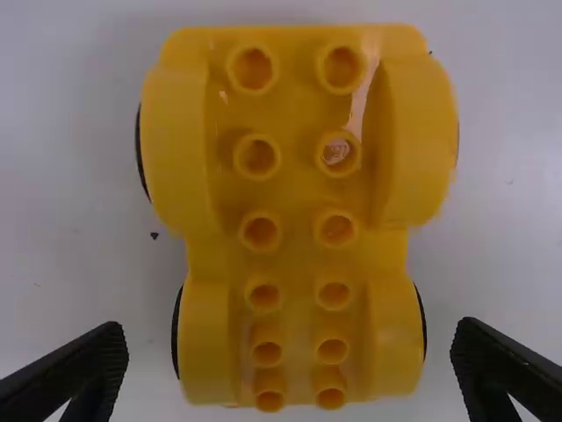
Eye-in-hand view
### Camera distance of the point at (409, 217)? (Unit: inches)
2.7 inches

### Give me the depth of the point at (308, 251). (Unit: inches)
3.0 inches

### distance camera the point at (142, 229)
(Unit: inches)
3.8 inches

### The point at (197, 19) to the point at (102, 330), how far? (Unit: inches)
3.1 inches

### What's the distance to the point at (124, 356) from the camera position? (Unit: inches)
3.7 inches

